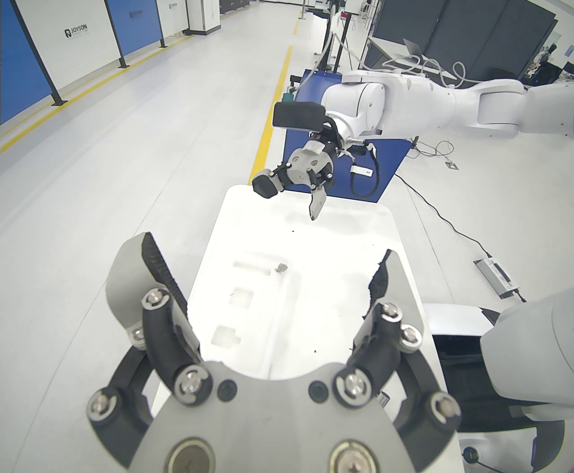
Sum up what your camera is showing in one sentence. My open two-fingered gripper is above a mostly bare white table, with a second robot arm reaching over its far end in a large indoor workspace.
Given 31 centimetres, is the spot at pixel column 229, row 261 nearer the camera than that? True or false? false
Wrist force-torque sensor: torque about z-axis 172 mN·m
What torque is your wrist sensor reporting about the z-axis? 172 mN·m
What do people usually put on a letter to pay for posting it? A postage stamp
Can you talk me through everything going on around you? My open gripper is over a white table with a few shallow recesses and some small dark specks on it. Another white robot arm with a grey and black gripper reaches in over the far end, near a blue surface. Around us is a pale floor with yellow lines, blue and white panels on the left, and dark partitions and cables on the right.
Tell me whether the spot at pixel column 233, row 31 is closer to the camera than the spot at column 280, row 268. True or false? false
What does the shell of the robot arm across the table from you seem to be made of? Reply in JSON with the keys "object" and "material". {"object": "robot arm shell", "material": "smooth white plastic or painted metal"}
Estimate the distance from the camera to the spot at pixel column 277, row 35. 521.0 centimetres or so.
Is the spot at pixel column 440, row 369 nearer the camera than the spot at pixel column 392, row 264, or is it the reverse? It's the spot at pixel column 392, row 264.
